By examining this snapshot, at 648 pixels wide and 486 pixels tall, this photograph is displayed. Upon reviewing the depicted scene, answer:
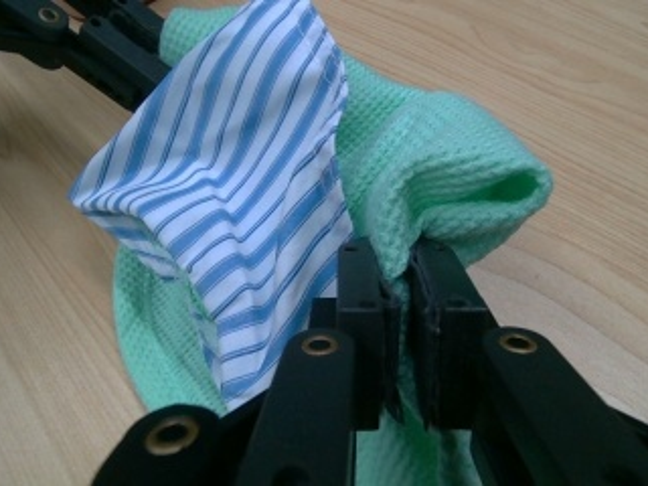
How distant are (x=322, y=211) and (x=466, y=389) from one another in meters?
0.051

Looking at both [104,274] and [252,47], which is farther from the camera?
[104,274]

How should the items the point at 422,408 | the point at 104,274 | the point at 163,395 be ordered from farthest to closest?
the point at 104,274 > the point at 163,395 > the point at 422,408

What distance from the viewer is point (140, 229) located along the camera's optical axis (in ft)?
0.433

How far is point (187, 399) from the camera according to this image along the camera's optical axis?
13.6cm

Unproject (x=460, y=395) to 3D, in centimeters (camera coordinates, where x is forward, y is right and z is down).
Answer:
(7.5, 2.4, 2.7)

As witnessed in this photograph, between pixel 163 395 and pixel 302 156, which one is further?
pixel 163 395

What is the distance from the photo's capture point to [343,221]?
0.106m

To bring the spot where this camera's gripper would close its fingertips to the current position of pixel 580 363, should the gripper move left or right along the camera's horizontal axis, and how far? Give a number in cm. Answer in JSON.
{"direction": "right", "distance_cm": 6.8}

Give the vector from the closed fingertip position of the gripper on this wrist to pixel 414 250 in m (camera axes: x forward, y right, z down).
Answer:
(-0.015, 0.003, -0.005)

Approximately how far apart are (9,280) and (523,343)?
0.199 metres

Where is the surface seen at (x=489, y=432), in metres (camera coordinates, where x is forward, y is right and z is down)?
(0.069, 0.027, 0.031)

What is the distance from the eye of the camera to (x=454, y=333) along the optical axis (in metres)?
0.073

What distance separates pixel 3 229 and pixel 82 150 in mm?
50

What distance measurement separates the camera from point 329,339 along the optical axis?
2.77 inches

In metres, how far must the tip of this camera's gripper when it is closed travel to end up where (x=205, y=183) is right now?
0.057

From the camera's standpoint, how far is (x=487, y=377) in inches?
2.59

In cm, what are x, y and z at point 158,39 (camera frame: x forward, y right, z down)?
(15.2, -5.5, -6.9)

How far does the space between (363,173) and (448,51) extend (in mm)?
163

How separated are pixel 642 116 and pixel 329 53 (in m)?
0.171

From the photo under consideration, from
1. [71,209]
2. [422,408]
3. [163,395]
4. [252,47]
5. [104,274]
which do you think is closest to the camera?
[422,408]

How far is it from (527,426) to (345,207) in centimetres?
6.5

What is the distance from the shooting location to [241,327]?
10.6 centimetres

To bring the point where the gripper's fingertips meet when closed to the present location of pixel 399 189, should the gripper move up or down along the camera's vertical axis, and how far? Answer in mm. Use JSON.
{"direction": "up", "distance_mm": 18}

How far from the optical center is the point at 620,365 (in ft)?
0.451

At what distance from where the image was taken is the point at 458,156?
0.092 metres
